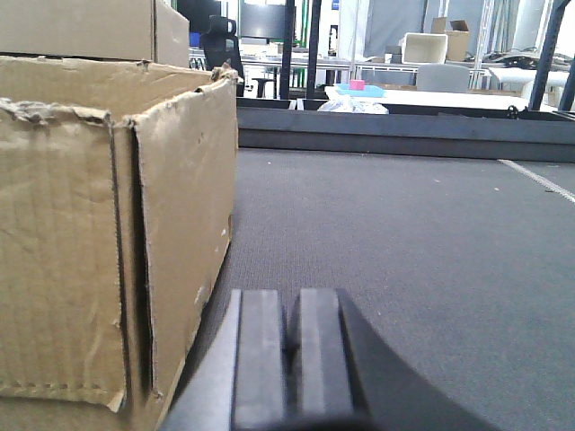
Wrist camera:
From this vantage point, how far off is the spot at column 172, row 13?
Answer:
Around 0.941 meters.
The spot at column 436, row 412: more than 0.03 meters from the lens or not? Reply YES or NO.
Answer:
YES
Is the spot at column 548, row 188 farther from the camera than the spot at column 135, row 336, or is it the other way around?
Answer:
The farther one is the spot at column 548, row 188.
